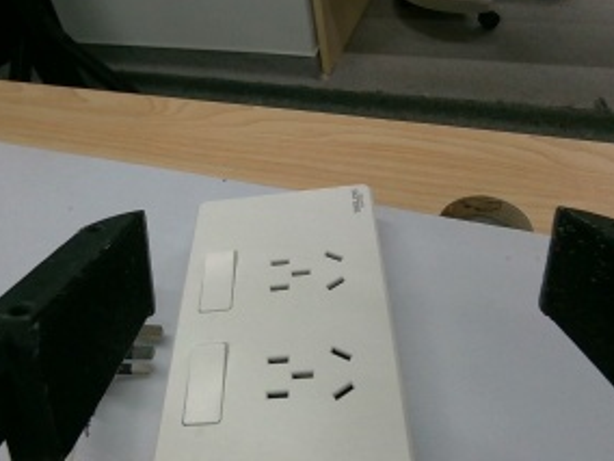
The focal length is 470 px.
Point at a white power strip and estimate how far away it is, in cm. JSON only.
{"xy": [286, 388], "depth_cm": 16.5}
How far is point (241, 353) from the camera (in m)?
0.18
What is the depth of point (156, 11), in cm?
154.5
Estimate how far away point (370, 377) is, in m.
0.16
